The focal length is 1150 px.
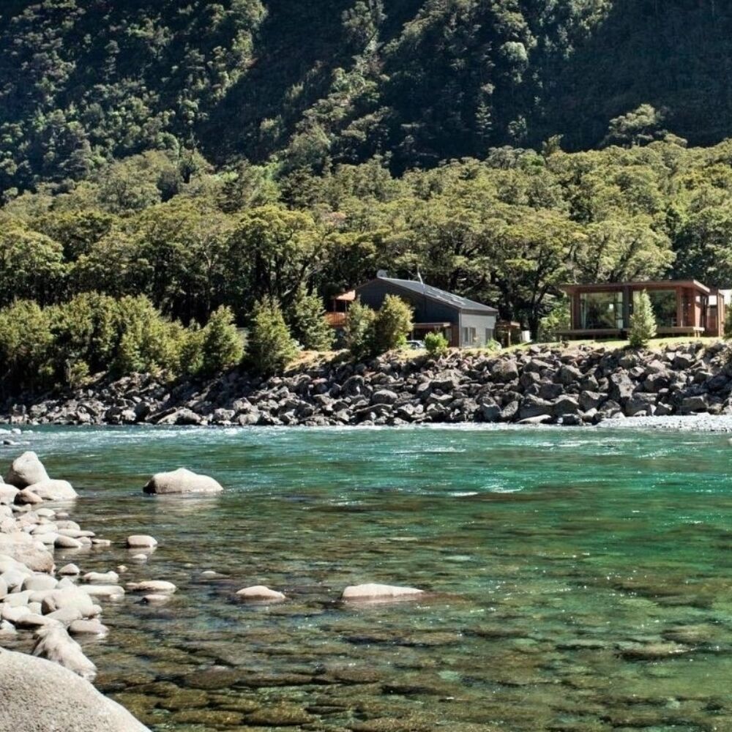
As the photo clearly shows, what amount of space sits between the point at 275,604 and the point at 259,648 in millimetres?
2180

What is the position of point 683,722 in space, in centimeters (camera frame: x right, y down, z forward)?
(278, 312, 1004)

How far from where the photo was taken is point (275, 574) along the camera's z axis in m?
16.9

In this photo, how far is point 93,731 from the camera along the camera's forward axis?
7.72m

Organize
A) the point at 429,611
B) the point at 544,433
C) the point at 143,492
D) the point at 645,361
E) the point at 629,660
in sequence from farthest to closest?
the point at 645,361
the point at 544,433
the point at 143,492
the point at 429,611
the point at 629,660

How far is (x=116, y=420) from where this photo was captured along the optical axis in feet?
252

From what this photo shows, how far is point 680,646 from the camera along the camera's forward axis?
12.4m

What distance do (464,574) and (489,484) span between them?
13338 millimetres

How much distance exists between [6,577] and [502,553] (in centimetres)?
769

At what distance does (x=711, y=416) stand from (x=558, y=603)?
1750 inches

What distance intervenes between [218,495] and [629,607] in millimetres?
15043

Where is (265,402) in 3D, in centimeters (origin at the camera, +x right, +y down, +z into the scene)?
(-643, 236, 7325)

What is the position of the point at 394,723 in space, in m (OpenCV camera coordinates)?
(0.25, 3.15, 10.10)

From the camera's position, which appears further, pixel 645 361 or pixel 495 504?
pixel 645 361

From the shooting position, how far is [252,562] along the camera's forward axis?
17.9 metres

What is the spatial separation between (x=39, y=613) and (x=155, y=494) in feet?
47.7

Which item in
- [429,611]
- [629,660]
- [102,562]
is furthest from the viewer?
[102,562]

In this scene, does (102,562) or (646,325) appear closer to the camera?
(102,562)

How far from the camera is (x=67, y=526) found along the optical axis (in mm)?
21766

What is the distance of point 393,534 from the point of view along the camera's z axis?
20.9 meters

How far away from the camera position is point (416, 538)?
20.3 meters

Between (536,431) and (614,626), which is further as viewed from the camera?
(536,431)

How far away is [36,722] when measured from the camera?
7.71 m
